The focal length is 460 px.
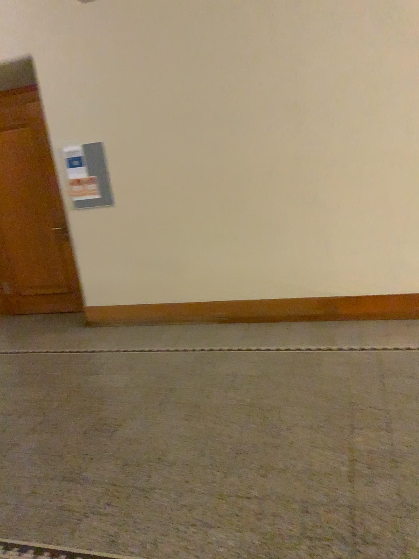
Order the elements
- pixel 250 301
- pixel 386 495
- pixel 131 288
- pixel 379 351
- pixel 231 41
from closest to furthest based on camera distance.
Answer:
pixel 386 495, pixel 379 351, pixel 231 41, pixel 250 301, pixel 131 288

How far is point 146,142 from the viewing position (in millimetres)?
4270

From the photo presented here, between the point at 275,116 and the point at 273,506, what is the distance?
9.76 feet

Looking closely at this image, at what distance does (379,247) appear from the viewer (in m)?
3.91

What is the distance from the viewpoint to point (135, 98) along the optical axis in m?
4.19

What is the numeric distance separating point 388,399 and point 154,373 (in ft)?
5.59

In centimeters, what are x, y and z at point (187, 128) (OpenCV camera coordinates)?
(-19, -128, 412)

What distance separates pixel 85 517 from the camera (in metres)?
2.18

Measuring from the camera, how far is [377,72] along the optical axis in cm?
356

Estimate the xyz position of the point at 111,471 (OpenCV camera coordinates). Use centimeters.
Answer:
(-52, 107, 249)

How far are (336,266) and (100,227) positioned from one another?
2317mm

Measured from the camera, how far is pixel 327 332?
3957mm

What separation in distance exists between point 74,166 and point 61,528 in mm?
3321

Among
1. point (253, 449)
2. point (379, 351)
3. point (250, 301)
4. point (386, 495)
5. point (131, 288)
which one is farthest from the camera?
point (131, 288)

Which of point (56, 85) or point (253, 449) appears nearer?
point (253, 449)

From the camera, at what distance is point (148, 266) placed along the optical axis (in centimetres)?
461

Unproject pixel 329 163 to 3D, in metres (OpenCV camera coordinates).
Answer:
(1.01, -0.91, 3.85)

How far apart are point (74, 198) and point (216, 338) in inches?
78.4

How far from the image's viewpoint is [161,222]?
175 inches

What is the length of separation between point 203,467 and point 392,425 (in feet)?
3.51

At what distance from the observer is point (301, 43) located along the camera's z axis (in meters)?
3.67

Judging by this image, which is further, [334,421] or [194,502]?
[334,421]
